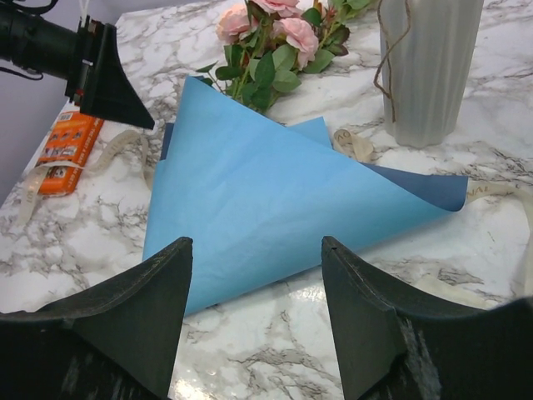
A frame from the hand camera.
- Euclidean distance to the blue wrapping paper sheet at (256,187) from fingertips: 21.3 centimetres.
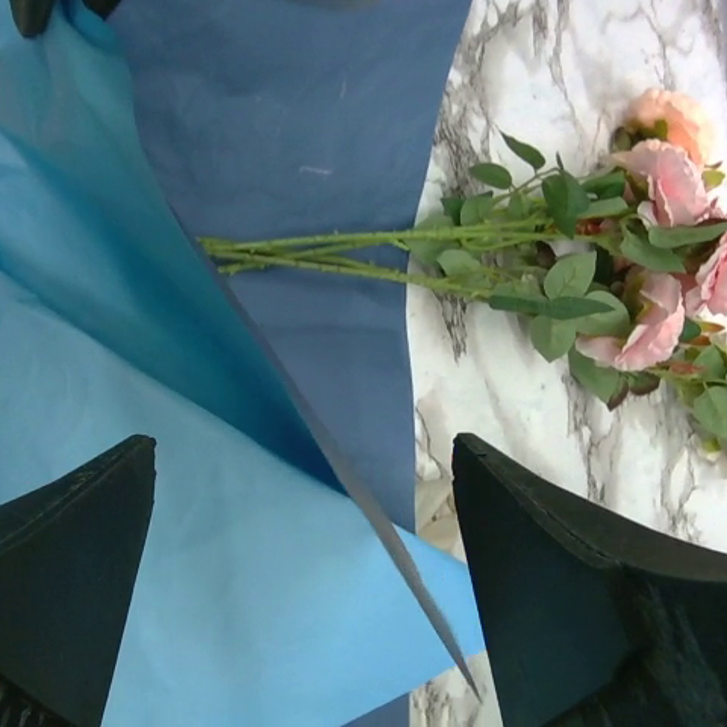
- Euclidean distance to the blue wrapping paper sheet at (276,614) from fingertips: 18.5 centimetres.
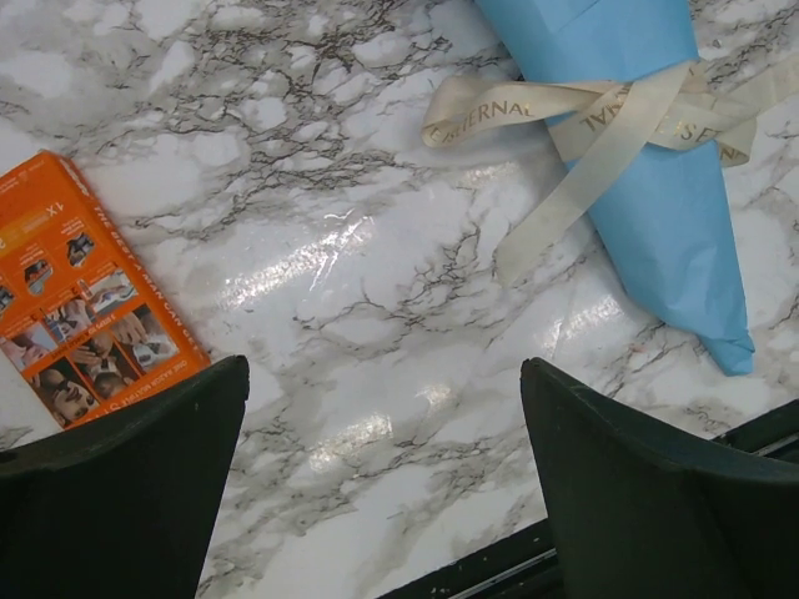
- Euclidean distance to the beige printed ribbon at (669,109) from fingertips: 24.6 centimetres.
